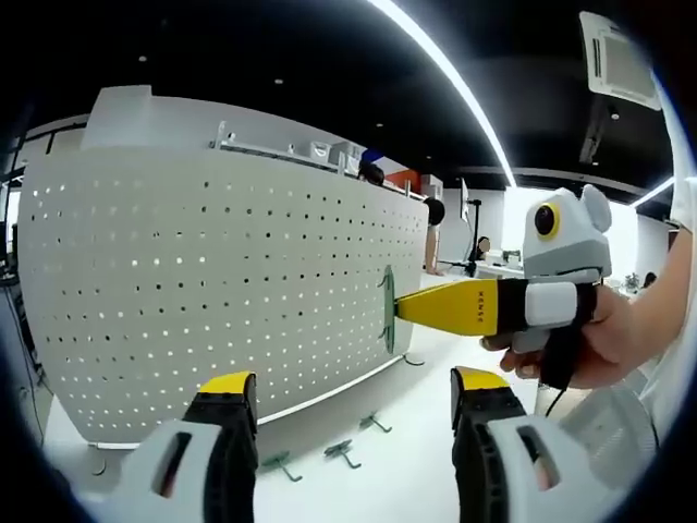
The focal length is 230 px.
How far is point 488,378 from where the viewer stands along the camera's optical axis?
0.276ft

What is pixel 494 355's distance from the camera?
52.3 centimetres

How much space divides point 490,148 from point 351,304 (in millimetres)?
4409

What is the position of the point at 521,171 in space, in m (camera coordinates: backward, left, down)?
(-3.580, -3.592, -2.001)

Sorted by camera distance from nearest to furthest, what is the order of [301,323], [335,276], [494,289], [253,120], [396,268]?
[494,289], [301,323], [335,276], [396,268], [253,120]

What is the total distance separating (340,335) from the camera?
0.367m

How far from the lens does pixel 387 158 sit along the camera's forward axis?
3981 mm

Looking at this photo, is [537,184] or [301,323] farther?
[537,184]

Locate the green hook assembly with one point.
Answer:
[389,308]

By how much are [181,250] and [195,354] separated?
120mm

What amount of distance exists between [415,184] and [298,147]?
2.583 m

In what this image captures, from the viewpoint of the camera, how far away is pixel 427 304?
0.338 ft

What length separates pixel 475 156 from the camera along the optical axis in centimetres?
368.5

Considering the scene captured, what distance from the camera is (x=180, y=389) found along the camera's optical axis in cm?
19.1

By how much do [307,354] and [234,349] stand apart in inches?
4.60

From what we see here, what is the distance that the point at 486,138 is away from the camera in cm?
294.2

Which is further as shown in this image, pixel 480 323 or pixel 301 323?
pixel 301 323

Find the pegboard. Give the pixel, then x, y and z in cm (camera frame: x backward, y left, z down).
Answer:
[218, 272], at (-21.8, 14.2, 0.7)

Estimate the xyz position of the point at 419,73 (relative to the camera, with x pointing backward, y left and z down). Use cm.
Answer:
(-179.4, -75.9, -213.0)
